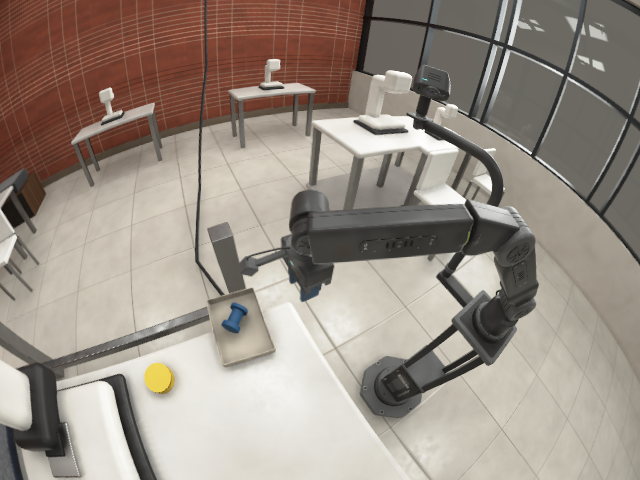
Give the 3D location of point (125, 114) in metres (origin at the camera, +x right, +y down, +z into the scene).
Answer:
(-2.568, -1.657, 2.273)

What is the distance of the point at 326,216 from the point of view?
300 mm

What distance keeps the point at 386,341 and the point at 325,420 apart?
1.047m

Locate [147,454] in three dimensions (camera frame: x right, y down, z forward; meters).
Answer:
(-0.460, 0.572, 0.366)

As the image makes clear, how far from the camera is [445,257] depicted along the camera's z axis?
2032mm

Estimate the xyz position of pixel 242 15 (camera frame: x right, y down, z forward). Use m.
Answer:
(-1.191, -3.450, 2.579)

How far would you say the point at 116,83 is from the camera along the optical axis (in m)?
2.268

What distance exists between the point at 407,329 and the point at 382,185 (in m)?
1.587

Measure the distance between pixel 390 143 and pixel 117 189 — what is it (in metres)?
3.103

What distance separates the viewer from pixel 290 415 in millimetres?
528

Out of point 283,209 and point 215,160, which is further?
point 215,160

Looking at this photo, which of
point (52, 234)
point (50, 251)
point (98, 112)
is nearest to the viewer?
point (50, 251)

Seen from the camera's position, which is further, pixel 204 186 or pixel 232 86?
pixel 232 86

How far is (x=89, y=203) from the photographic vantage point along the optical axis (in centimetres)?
210.1

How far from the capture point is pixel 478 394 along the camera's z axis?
1193 millimetres

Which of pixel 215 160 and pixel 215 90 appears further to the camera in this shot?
pixel 215 90

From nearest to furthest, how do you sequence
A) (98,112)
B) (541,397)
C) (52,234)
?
(541,397)
(52,234)
(98,112)

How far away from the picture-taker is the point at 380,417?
1.127m

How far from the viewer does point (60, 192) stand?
7.273ft

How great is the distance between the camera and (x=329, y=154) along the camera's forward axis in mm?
3116

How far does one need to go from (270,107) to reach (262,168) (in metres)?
2.076

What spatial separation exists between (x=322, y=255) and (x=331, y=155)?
9.858 ft

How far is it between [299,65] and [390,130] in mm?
2938
